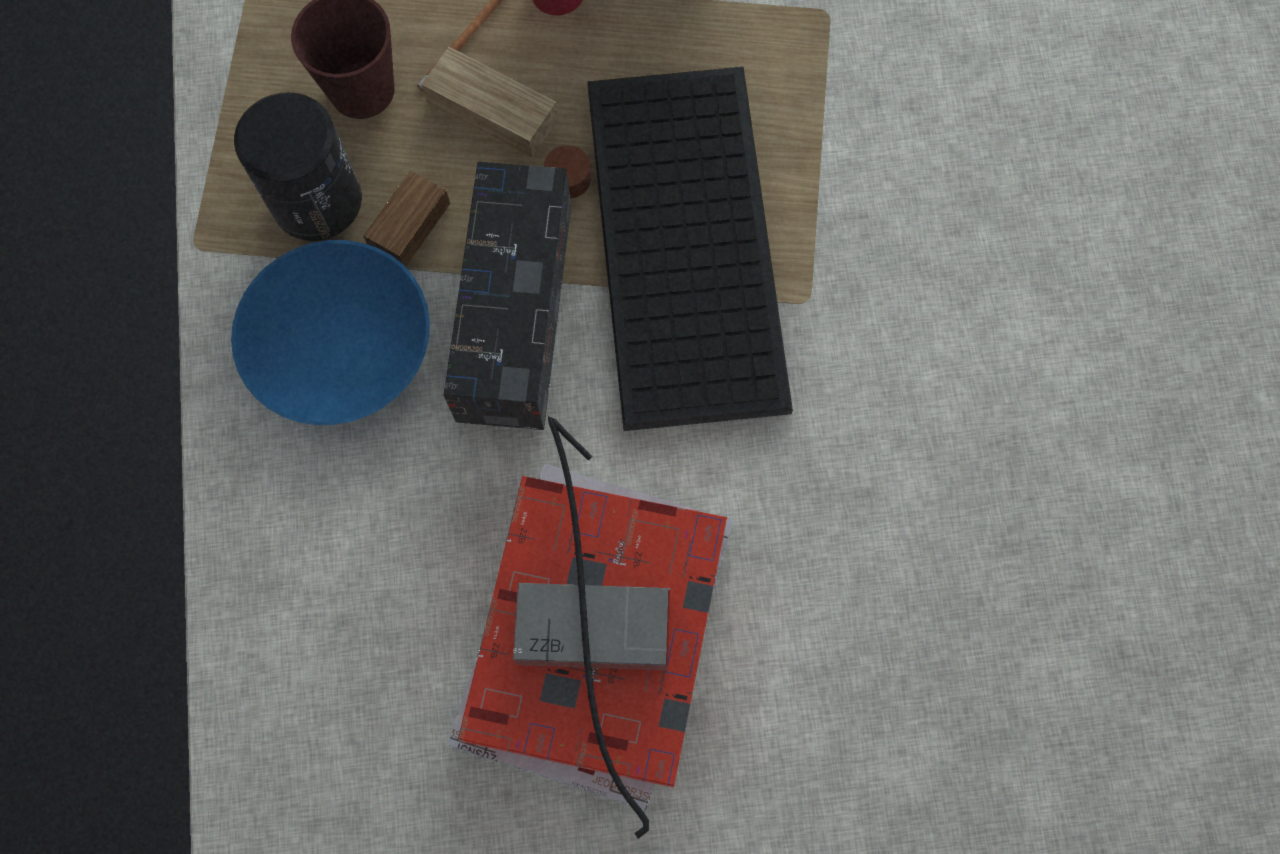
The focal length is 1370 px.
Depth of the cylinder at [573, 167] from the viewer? It's about 110.0 centimeters away.
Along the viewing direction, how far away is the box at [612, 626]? The box at [612, 626] sits about 93.8 centimeters away.
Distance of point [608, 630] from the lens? 93.8 centimeters.
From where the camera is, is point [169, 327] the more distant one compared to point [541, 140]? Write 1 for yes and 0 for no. 1
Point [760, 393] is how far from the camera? Roughly 104.6 centimeters.
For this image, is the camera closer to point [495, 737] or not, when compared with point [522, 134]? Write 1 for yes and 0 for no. 1
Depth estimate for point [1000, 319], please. About 108.2 centimeters.
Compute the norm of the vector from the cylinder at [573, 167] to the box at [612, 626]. I'd say 38.2 centimeters.
